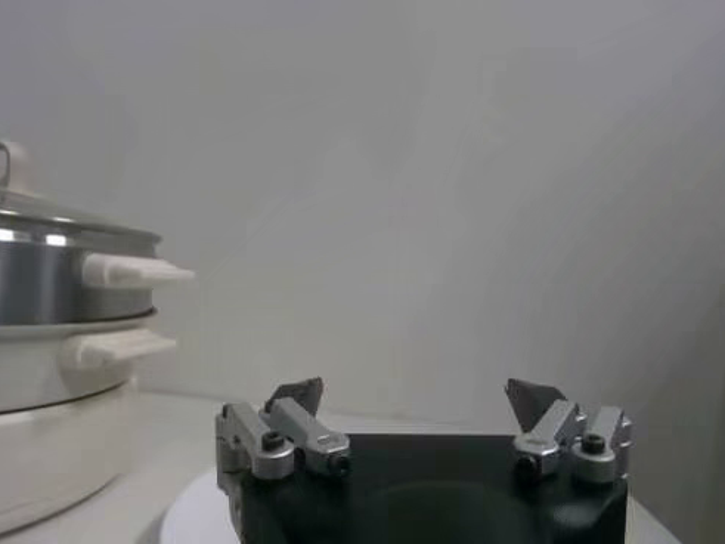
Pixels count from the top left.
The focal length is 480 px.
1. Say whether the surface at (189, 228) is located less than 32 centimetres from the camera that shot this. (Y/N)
N
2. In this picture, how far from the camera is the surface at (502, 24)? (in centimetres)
About 68.1 centimetres from the camera.
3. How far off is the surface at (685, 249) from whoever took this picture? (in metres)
Approximately 0.679 metres.
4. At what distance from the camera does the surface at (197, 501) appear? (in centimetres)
That's 36.7 centimetres.
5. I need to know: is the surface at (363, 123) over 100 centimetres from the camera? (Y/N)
N
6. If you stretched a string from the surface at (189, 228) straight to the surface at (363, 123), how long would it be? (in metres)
I'd say 0.296 metres.
